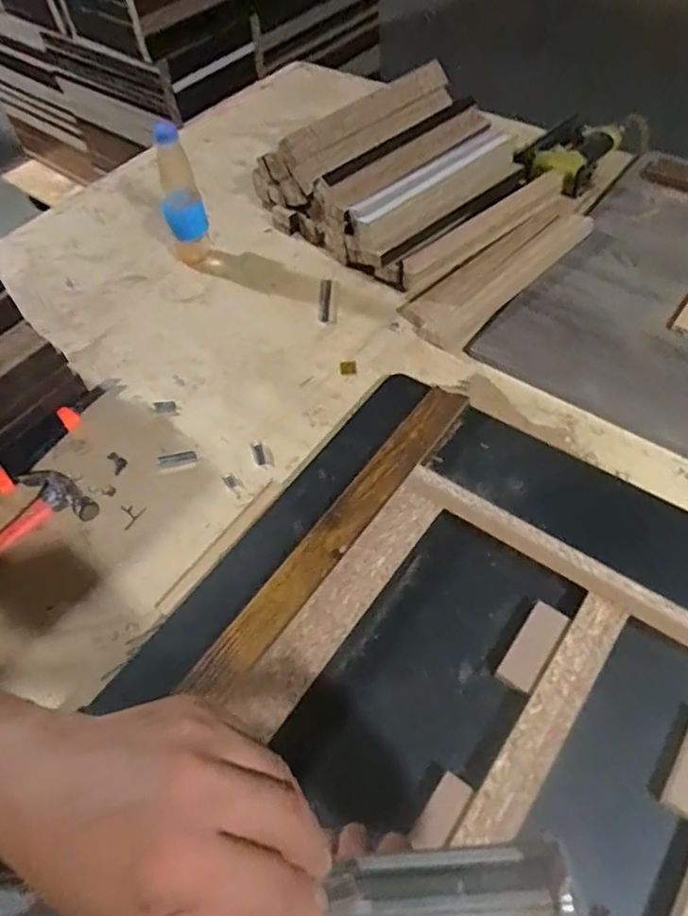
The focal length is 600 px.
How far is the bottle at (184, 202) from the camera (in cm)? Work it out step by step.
Edges: (155, 124), (200, 264)
Real size ≈ 20.1 cm
Size in pixels = √((200 - 155)² + (264 - 124)²) = 147 px
Depth = focal length · real size / size in pixels = 600 · 20.1 / 147 = 82.0 cm
